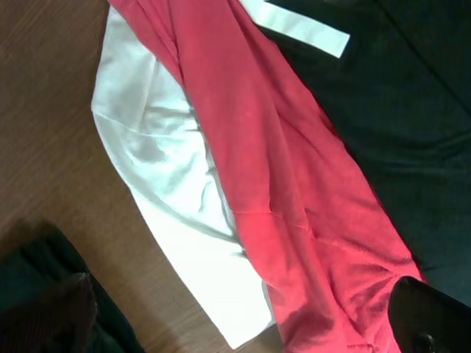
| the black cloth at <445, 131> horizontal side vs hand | right |
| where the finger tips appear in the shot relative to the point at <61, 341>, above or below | above |
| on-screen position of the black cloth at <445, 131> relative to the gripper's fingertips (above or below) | above |
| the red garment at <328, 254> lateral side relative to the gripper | right |
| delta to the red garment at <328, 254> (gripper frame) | 6.1 cm right / 7.4 cm down / 11.1 cm forward |
